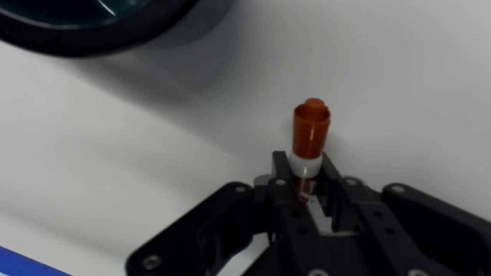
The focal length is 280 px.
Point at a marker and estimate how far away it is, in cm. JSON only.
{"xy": [311, 113], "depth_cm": 14.3}
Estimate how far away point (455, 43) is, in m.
0.16
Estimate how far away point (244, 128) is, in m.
0.18
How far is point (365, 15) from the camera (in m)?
0.16
